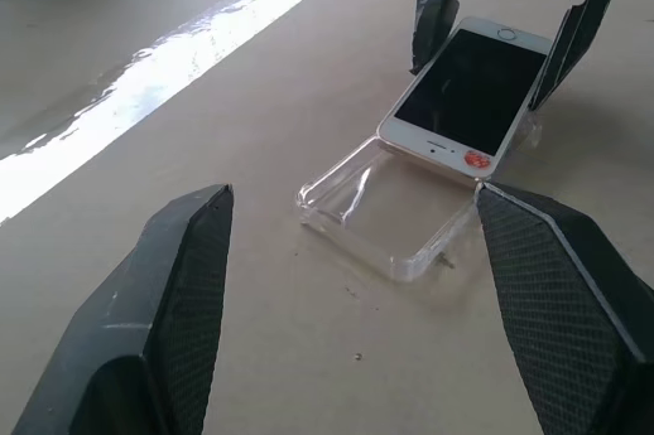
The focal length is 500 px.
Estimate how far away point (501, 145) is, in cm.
21.8
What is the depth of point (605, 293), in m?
0.063
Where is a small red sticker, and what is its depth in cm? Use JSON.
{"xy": [474, 158], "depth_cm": 21.5}
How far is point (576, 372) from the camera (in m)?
0.067
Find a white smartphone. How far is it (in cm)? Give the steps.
Position in the image: (456, 119)
Endpoints: (423, 69), (522, 118)
Size in the image = sqrt((522 - 423)^2 + (118 - 69)^2) = 110 px
Physical size ≈ 5.4 cm
Distance = focal length * physical size / size in the image = 500 * 5.4 / 110 = 24.5 cm
